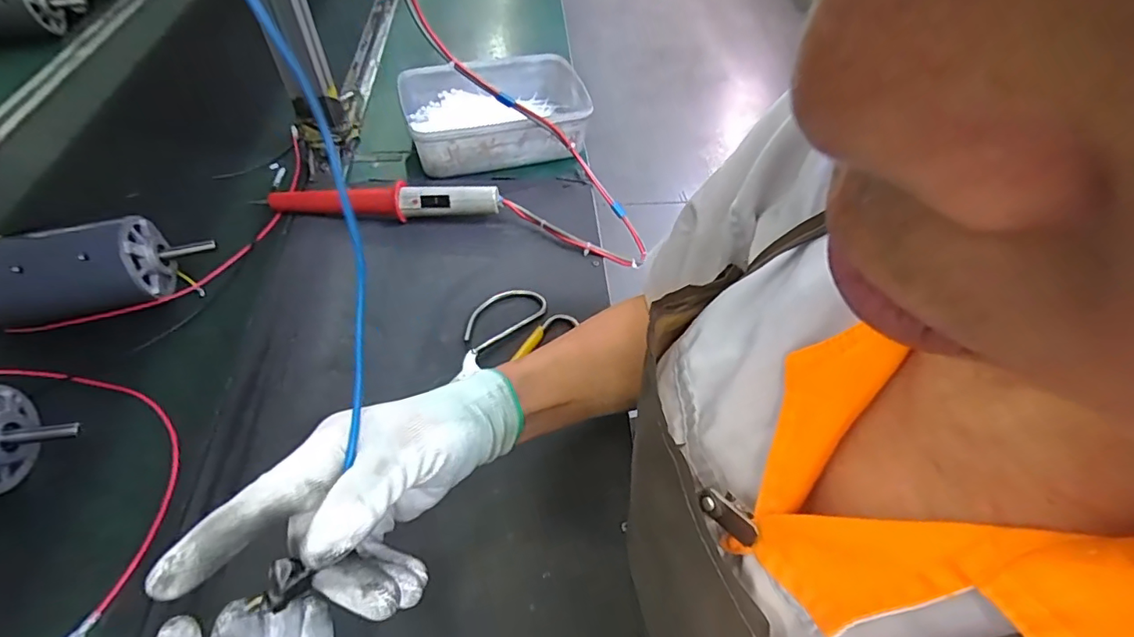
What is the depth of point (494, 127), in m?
0.62
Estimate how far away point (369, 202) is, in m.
0.56
